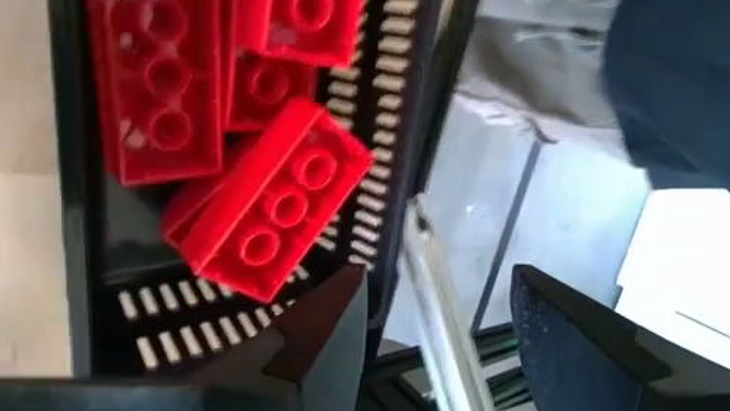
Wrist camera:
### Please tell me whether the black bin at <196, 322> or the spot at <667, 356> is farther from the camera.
black bin at <196, 322>

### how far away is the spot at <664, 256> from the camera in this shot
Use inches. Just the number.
80.4

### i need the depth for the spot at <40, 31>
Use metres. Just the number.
0.141

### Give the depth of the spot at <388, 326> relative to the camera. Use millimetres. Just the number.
264

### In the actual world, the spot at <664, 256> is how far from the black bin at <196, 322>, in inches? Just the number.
92.6

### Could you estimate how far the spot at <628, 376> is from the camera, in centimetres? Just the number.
5.9

